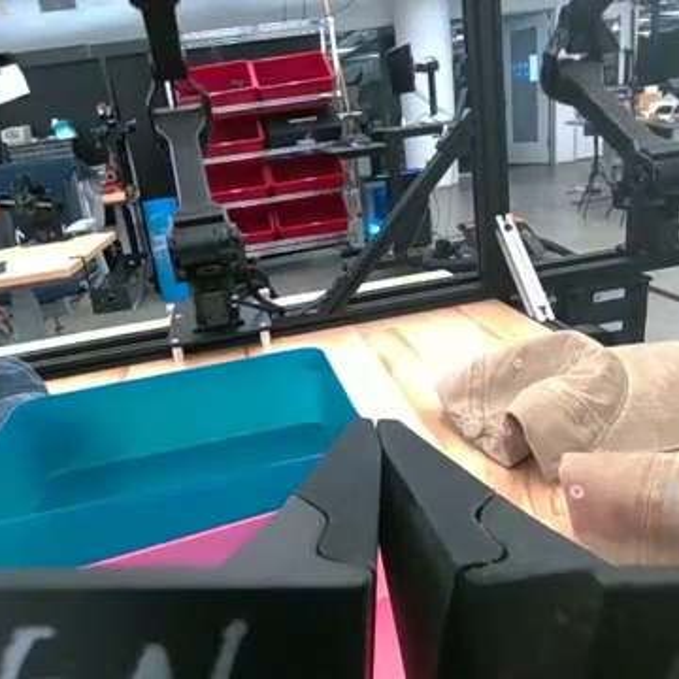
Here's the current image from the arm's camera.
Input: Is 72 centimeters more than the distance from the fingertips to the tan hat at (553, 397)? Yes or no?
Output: Yes.
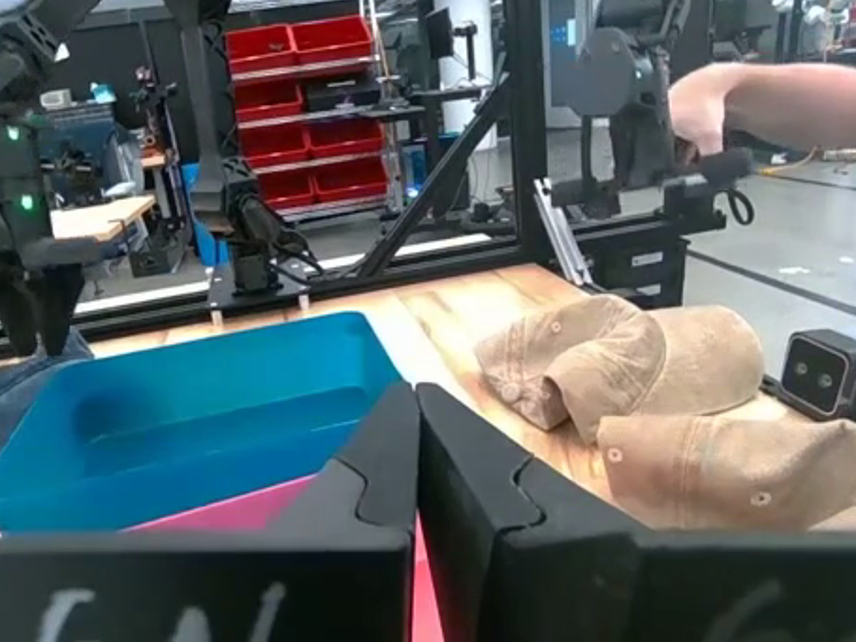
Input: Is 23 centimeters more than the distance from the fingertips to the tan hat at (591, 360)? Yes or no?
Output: No.
